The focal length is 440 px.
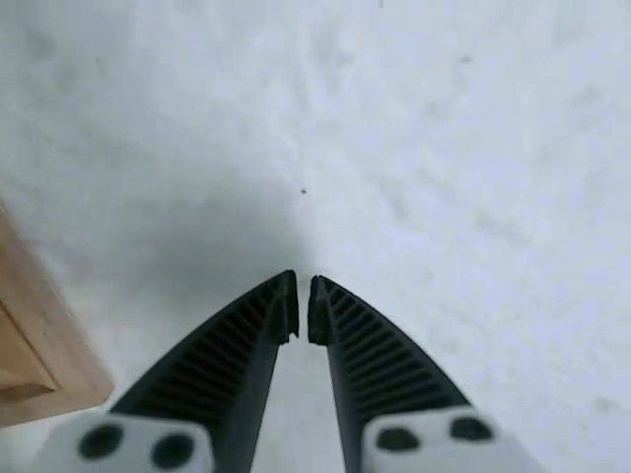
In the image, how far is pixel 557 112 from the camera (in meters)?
0.115

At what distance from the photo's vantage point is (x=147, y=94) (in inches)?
4.54

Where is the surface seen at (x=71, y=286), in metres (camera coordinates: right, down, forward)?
(-0.078, 0.015, 0.137)

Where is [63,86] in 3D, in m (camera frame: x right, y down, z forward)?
(-0.068, -0.039, 0.115)

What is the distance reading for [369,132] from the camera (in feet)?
0.386

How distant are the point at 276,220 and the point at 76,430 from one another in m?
0.074

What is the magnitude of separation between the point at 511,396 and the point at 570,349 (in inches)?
0.97

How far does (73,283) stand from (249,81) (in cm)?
8.2

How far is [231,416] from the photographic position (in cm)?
8.2

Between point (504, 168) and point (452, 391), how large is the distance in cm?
6.4

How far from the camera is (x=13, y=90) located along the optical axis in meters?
0.116

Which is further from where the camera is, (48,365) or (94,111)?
(48,365)

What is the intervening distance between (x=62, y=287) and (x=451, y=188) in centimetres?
12.0

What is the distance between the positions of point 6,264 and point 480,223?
0.136 meters

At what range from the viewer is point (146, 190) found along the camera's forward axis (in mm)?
125

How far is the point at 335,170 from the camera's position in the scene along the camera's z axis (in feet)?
0.399

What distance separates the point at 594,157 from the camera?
11.9 centimetres

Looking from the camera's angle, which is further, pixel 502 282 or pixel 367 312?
pixel 502 282

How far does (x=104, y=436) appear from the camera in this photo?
0.065 metres

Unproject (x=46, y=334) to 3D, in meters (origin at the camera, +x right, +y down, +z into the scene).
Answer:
(-0.087, 0.030, 0.139)

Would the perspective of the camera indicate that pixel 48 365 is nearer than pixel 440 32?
No
